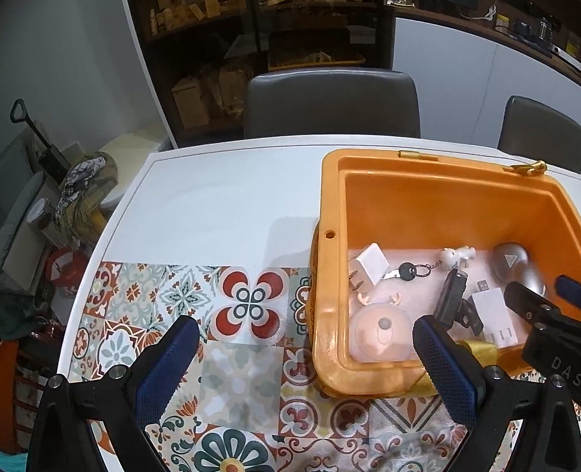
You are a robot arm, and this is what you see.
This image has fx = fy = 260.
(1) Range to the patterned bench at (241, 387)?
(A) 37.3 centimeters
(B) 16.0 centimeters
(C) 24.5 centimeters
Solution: C
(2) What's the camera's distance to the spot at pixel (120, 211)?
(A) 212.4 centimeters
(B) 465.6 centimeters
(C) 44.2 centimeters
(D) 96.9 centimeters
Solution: C
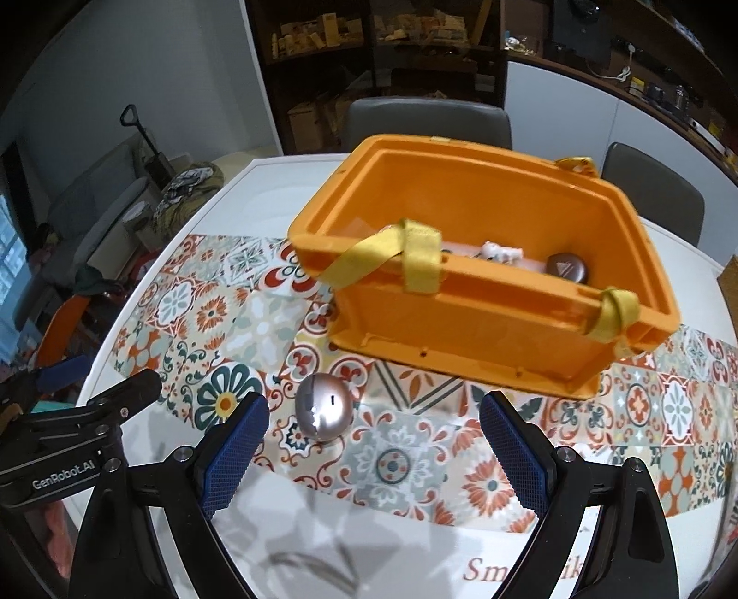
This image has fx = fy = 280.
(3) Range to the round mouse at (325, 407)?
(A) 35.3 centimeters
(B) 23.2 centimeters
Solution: B
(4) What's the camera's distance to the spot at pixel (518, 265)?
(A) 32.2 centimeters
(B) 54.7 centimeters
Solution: A
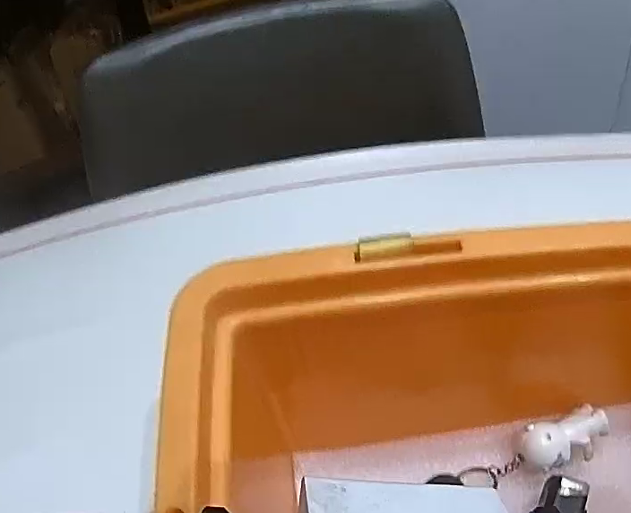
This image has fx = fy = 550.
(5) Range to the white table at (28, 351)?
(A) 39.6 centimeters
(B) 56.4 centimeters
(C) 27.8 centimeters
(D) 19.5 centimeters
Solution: A
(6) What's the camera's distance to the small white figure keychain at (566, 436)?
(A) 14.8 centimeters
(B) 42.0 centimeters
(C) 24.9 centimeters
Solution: C
